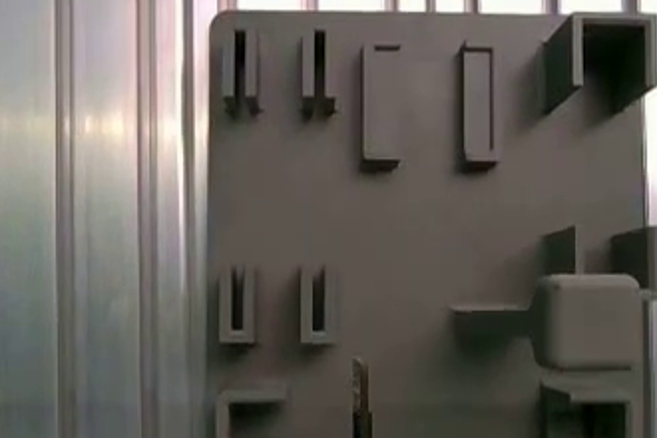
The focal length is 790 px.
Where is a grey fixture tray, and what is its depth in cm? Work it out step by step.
Location: (425, 186)
Edge pixels: (210, 239), (656, 242)
Apparent span = sqrt((656 - 210)**2 + (242 - 239)**2) = 446 px
Real span ~ 19.7 cm
Distance = focal length * real span / apparent span = 790 * 19.7 / 446 = 34.9 cm
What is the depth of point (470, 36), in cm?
37.2
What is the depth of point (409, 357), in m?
0.37
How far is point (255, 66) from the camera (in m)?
0.35
